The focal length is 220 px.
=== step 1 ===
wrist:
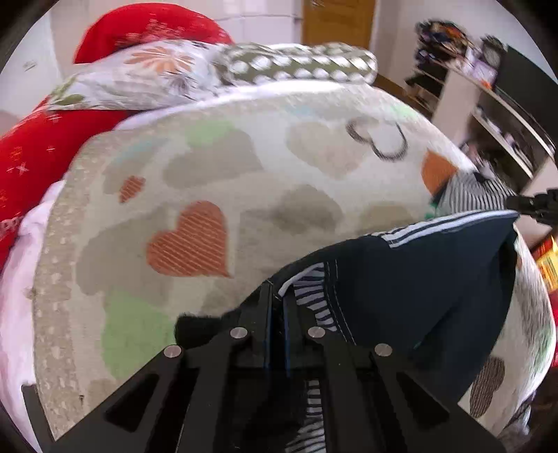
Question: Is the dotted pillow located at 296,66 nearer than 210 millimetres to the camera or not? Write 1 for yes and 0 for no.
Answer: 0

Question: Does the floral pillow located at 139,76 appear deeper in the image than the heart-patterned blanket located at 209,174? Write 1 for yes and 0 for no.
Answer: 1

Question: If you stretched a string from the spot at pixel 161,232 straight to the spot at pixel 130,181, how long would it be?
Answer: 112 millimetres

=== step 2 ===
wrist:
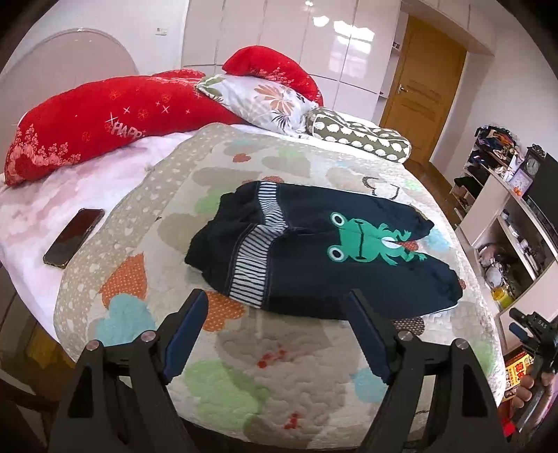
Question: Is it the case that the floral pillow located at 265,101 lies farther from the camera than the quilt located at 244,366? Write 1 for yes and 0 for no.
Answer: 1

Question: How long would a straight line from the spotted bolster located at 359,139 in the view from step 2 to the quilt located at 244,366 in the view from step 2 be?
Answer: 773 millimetres

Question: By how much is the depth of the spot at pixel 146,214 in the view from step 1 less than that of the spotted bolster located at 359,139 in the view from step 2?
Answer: 478 millimetres

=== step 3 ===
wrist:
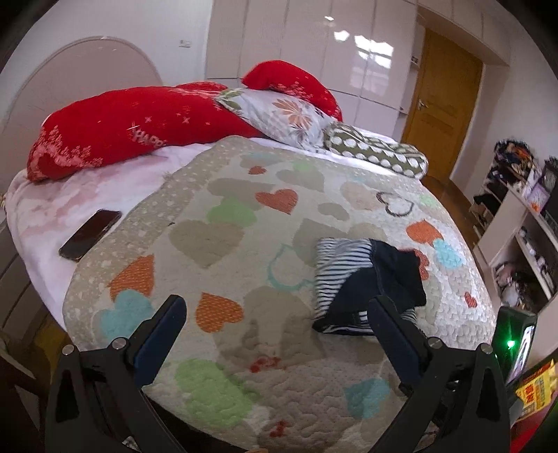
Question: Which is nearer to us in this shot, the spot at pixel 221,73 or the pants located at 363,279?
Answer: the pants located at 363,279

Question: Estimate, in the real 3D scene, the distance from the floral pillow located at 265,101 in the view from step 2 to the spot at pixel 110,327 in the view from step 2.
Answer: 753 millimetres

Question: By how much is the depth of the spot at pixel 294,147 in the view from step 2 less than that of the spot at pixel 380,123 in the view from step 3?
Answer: 1181 millimetres

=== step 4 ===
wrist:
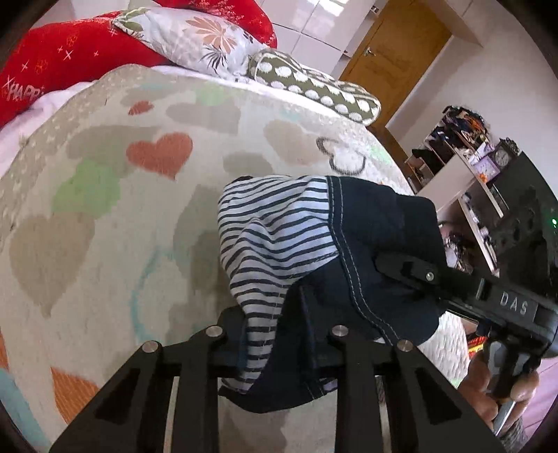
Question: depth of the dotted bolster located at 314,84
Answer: 487 millimetres

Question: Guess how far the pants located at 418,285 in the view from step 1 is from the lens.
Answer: 125 millimetres

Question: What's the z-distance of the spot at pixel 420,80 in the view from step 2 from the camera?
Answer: 1771 millimetres

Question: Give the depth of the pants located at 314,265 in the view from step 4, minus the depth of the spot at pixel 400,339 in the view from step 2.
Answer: 60 millimetres

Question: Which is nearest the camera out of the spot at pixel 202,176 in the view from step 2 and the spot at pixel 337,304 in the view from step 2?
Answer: the spot at pixel 337,304 in the view from step 2

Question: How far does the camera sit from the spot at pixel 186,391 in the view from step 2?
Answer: 166 millimetres

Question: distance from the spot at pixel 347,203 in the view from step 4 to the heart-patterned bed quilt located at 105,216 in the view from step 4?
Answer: 216 millimetres

